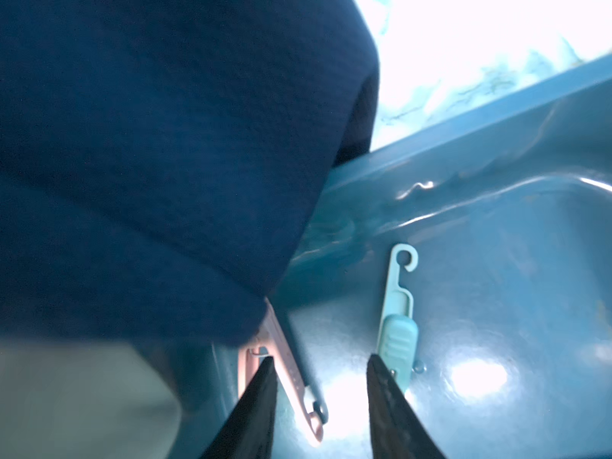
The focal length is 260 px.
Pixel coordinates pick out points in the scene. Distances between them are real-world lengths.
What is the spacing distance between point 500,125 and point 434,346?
0.311 feet

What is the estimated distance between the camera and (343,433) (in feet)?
0.434

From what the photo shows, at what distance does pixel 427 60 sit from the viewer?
0.134 metres

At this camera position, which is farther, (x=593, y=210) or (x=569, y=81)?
(x=593, y=210)

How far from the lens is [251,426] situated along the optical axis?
6.3 centimetres

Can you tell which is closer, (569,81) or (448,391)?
(569,81)

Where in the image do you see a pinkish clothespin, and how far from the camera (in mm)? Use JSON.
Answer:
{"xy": [289, 378], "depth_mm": 122}

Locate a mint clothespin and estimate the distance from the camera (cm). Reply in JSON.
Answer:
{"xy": [397, 318], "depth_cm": 11.0}

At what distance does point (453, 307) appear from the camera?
0.397 ft

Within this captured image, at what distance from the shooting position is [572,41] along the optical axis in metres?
0.116

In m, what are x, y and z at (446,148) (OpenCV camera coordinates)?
(0.046, -0.025, 0.082)

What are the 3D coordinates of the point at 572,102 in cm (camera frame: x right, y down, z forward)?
(7.9, -3.5, 7.3)

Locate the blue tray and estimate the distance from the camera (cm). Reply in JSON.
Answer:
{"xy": [528, 318], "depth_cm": 11.3}

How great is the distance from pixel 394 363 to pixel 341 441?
2.28 inches

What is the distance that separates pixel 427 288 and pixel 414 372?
0.038m

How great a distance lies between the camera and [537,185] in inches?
4.44

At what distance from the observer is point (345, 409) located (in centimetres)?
13.2

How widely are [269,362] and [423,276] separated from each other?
0.269 ft

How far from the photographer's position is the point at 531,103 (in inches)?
2.82
